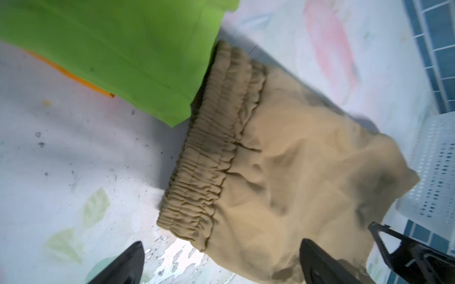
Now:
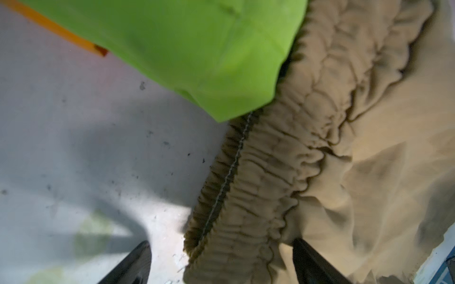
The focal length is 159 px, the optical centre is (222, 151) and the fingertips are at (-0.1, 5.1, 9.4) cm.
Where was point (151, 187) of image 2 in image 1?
[136, 174]
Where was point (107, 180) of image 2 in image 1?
[108, 168]
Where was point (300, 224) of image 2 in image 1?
[231, 190]
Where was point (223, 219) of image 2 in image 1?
[177, 178]
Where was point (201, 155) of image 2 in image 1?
[170, 153]
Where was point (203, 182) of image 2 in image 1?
[172, 172]
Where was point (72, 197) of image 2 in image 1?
[85, 179]
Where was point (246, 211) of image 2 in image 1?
[191, 176]
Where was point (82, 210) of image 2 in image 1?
[91, 188]
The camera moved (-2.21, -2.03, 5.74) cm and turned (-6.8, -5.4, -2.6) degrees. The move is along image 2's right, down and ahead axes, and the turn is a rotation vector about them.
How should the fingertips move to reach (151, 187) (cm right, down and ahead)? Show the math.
In image 1: (136, 174)
Lens distortion: small
Without the rotation = (136, 174) rotated by (6.8, 5.4, 2.6) degrees = (155, 151)
Parallax in y = 151 - 187 = -36 px
Pixels from centre = 151 - 151 = 0 px
Depth = (focal length * move down - pixels from centre * move ahead) / parallax = (159 * (-2.03) - 0 * 5.74) / (-36) = (-322.77 - 0) / (-36) = -322.77 / (-36) = 9.0 cm
Right of the camera ~ -4.0 cm
Down from the camera ~ 1.8 cm
From the fingertips = (right, down, depth) - fingertips = (-4.0, 1.8, 9.0) - (-0.1, 5.1, 9.4) = (-3.9, -3.3, -0.4) cm
Is that point where the fingertips would close? no
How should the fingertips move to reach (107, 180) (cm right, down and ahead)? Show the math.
In image 1: (108, 168)
Lens distortion: small
Without the rotation = (108, 168) rotated by (6.8, 5.4, 2.6) degrees = (129, 144)
Parallax in y = 144 - 180 = -36 px
Pixels from centre = 144 - 151 = -7 px
Depth = (focal length * move down - pixels from centre * move ahead) / parallax = (159 * (-2.03) - (-7) * 5.74) / (-36) = (-322.77 - (-40.18)) / (-36) = -282.59 / (-36) = 7.8 cm
Right of the camera = (x - centre x) * depth / focal length = (107 - 222) * 7.8 / 159 = -5.6 cm
Down from the camera = (y - centre y) * depth / focal length = (180 - 151) * 7.8 / 159 = 1.4 cm
From the fingertips = (right, down, depth) - fingertips = (-5.6, 1.4, 7.8) - (-0.1, 5.1, 9.4) = (-5.5, -3.7, -1.6) cm
Is that point where the fingertips would close? no
